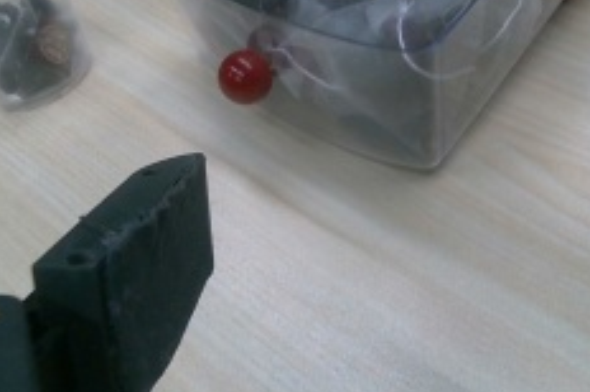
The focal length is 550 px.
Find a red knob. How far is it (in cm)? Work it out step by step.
Location: (245, 75)
Endpoints: (217, 76), (273, 76)
Size in pixels = 273 - 217 = 56 px
True size ~ 1.7 cm
Depth = focal length * true size / size in pixels = 550 * 1.7 / 56 = 16.7 cm
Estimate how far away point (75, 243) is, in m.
0.066
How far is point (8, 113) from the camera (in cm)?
21.5
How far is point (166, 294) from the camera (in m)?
0.079
